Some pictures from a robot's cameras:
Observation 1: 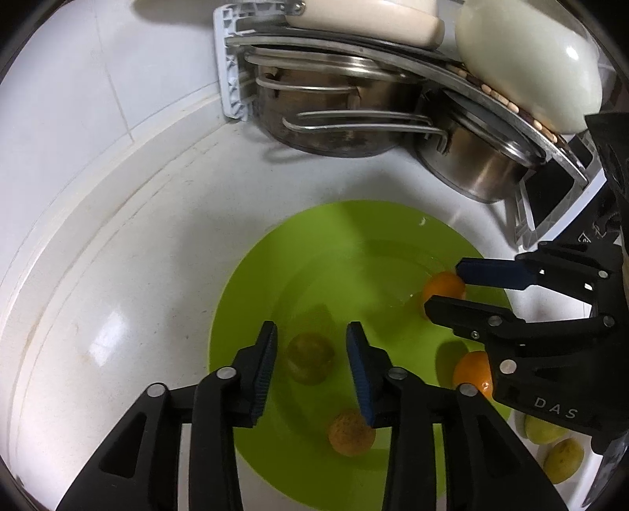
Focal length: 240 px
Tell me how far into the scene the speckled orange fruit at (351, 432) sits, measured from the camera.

That's 0.101 m.

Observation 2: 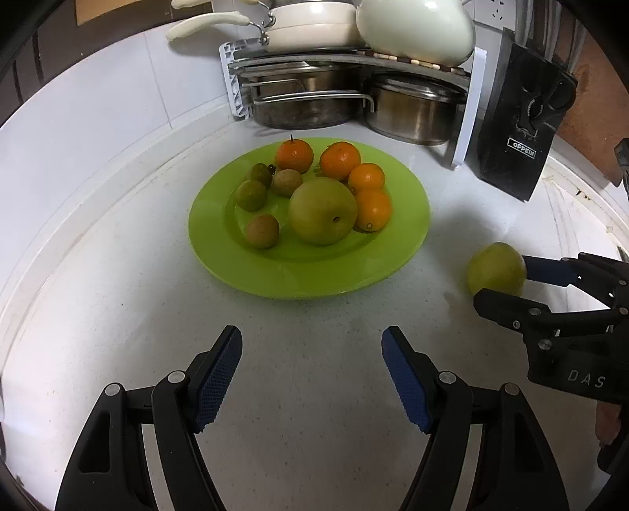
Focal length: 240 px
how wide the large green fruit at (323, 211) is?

0.049 m or so.

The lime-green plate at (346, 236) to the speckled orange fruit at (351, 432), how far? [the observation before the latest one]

It's about 0.131 m.

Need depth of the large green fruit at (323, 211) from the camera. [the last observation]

It's 0.158 m away.

